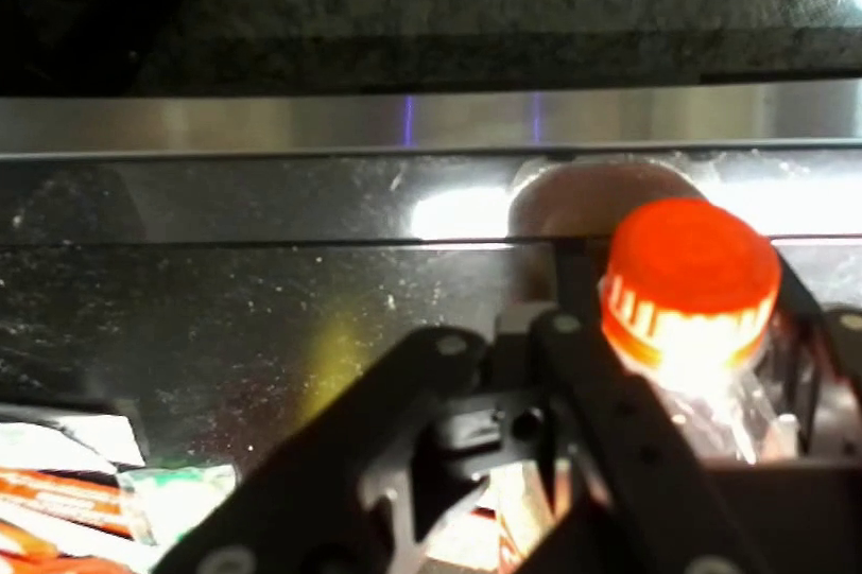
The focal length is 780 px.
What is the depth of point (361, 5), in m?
0.345
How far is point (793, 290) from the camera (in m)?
0.143
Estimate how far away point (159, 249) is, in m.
0.198
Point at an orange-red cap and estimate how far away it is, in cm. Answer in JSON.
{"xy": [694, 268], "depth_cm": 14.5}
